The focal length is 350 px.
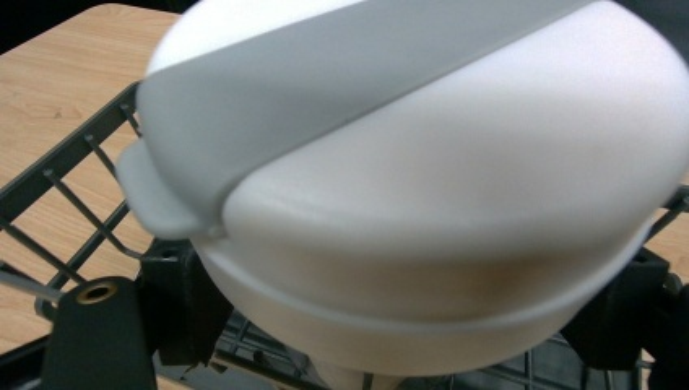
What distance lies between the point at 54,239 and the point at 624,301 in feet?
0.938

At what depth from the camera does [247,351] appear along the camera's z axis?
0.166 meters

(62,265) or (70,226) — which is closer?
(62,265)

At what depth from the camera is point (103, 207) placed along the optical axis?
0.240 meters

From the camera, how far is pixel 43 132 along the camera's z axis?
293 millimetres

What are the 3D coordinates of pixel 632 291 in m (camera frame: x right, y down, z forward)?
(0.054, 0.018, 0.066)

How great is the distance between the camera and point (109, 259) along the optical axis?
0.704 ft

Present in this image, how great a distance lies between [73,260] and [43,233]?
0.120m

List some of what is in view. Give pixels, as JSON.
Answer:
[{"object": "basket wires", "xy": [73, 155]}, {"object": "container", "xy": [423, 203]}]

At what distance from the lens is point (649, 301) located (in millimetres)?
66

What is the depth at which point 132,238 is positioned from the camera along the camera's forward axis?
225 mm

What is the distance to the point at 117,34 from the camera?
1.320 feet

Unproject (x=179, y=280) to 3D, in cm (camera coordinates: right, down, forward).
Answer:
(-3.2, 1.7, 6.8)

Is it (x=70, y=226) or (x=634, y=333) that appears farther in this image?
(x=70, y=226)

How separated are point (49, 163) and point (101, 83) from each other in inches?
10.52

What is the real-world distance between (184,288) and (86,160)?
26.6 cm

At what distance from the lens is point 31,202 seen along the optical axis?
0.399 feet

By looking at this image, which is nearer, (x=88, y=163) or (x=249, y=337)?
(x=249, y=337)
